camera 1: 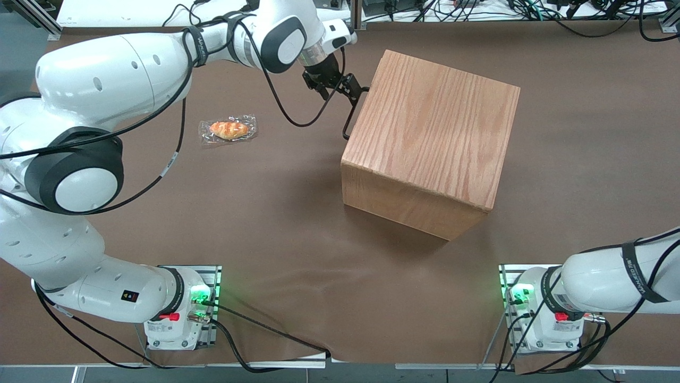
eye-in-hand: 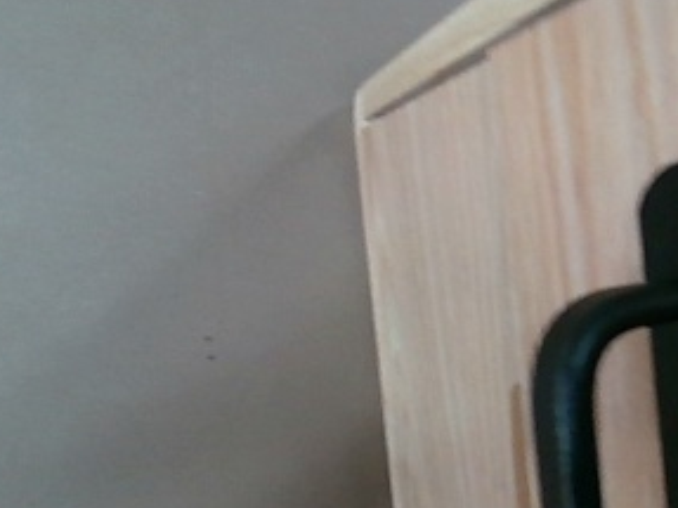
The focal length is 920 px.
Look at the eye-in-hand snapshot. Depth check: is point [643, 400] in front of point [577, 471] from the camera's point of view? No
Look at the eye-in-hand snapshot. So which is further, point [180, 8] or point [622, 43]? Farther: point [180, 8]
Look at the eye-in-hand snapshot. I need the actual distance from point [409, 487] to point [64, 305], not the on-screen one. They're about 15.5cm apart.
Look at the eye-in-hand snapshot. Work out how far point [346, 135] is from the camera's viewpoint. The depth is 39.8cm.
